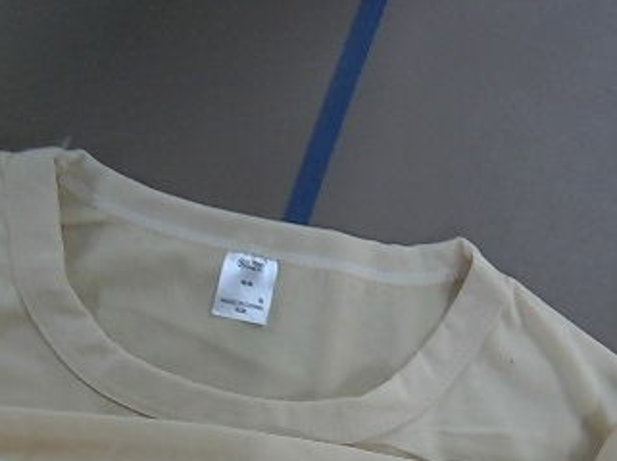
Input: What's the minimum gripper opening that fits around the label in meters?
Output: It's about 0.020 m across.
